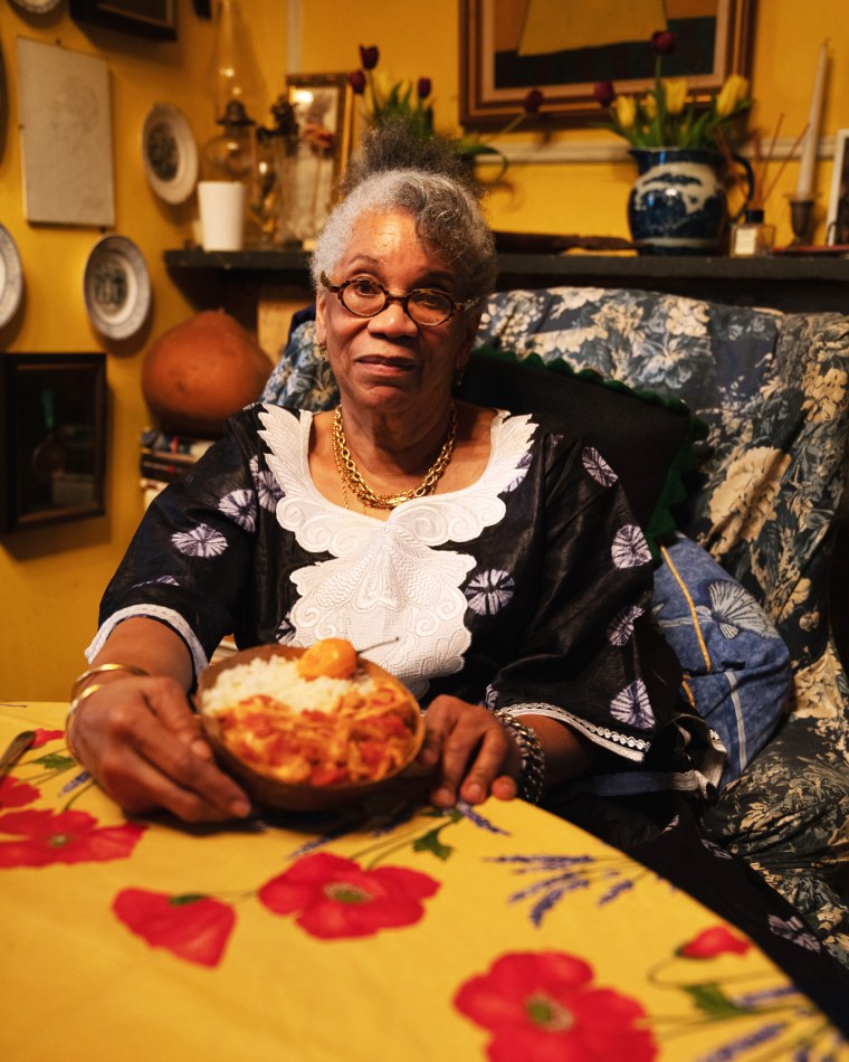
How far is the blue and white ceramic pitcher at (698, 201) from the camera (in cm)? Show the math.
Opposite edges: (628, 197), (752, 197)
Real size ≈ 29.9 cm
Apparent size = 752 − 628 = 124 px
Focal length ≈ 1000 px
Distance = focal length × real size ÷ apparent size = 1000 × 29.9 ÷ 124 = 241.1 cm
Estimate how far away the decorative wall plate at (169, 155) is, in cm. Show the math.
Opposite edges: (161, 103), (178, 205)
Real size ≈ 31.9 cm
Apparent size = √((178 − 161)² + (205 − 103)²) = 103 px
Distance = focal length × real size ÷ apparent size = 1000 × 31.9 ÷ 103 = 309.7 cm
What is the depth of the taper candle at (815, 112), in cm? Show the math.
Opposite edges: (823, 44), (803, 200)
Real size ≈ 38.3 cm
Apparent size = √((823 − 803)² + (200 − 44)²) = 157 px
Distance = focal length × real size ÷ apparent size = 1000 × 38.3 ÷ 157 = 243.9 cm
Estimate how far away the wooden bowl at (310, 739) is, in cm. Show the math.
Opposite edges: (202, 726), (423, 726)
Real size ≈ 18.9 cm
Apparent size = 423 − 202 = 221 px
Distance = focal length × real size ÷ apparent size = 1000 × 18.9 ÷ 221 = 85.5 cm
